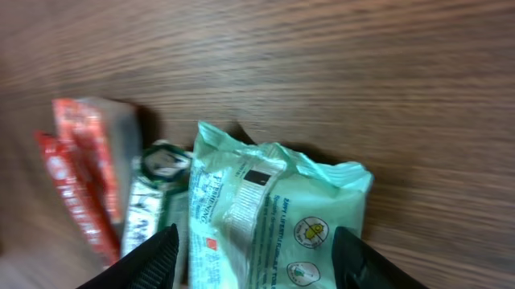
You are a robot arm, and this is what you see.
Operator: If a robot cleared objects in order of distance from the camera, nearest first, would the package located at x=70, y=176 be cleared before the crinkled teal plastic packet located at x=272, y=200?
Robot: No.
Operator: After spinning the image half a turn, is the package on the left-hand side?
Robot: No.
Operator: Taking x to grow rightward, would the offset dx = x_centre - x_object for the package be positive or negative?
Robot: Positive.
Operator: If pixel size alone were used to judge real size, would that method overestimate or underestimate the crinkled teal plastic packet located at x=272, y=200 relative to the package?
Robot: Overestimate.
